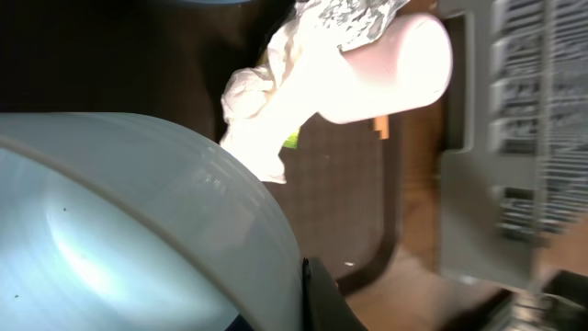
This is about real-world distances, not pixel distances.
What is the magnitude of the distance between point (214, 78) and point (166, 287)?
0.131m

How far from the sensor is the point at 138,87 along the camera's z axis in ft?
0.557

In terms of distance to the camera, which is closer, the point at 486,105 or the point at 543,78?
the point at 543,78

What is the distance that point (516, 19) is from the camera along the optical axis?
0.282m

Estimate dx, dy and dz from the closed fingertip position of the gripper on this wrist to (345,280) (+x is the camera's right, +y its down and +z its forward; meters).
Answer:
(0.048, 0.074, 0.185)

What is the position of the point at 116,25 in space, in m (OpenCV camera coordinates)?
(-0.098, -0.077, 0.161)

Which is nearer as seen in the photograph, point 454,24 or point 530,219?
point 530,219

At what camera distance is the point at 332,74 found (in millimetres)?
188

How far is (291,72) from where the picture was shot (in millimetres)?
166

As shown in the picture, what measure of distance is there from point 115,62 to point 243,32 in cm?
8.3

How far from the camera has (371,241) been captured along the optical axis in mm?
300

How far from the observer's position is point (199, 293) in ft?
0.382

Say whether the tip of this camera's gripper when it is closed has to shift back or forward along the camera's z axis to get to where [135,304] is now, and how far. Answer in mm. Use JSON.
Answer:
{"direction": "forward", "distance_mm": 26}

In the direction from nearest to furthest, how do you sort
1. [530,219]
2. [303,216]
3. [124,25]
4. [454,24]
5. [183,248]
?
[183,248] < [124,25] < [303,216] < [530,219] < [454,24]

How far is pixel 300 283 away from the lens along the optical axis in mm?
82

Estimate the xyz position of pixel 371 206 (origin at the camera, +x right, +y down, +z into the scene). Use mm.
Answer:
(75, 40, 295)

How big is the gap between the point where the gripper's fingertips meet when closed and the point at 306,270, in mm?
15

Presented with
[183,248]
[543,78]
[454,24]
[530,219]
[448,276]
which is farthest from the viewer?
[448,276]

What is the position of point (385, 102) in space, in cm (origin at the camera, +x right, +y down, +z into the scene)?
(6.0, -4.3, 20.1)

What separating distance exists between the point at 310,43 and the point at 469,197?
0.904ft

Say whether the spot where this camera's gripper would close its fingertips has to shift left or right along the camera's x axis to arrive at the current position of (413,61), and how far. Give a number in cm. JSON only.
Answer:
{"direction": "right", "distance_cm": 7.1}

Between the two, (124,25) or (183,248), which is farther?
(124,25)

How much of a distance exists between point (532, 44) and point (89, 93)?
35.9cm

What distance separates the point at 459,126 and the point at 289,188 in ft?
0.741

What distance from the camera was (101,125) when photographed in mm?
72

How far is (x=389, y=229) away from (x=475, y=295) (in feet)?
0.864

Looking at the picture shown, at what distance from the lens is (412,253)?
1.140ft
